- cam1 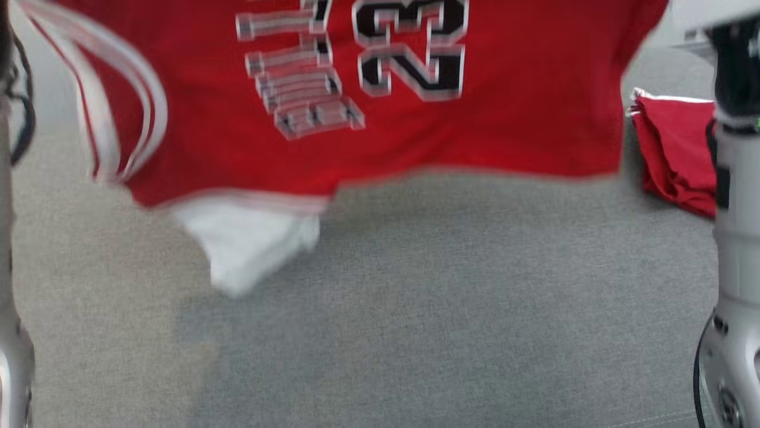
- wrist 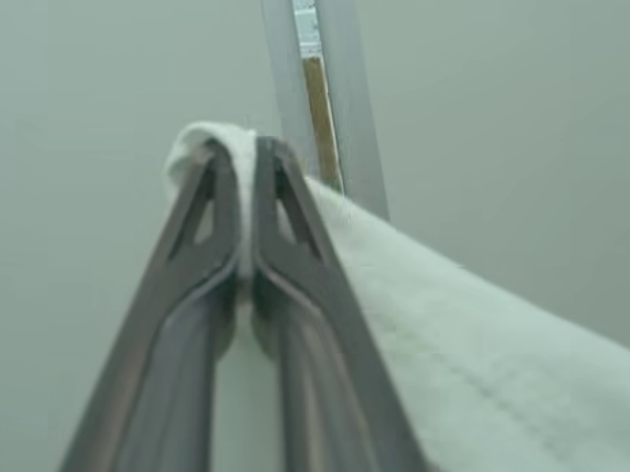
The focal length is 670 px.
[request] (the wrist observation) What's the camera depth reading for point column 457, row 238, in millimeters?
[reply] About 650 millimeters.
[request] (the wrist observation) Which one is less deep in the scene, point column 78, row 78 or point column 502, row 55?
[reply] Point column 78, row 78.
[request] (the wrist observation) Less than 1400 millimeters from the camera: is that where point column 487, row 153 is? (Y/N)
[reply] Y.
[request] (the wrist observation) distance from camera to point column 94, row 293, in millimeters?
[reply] About 573 millimeters.
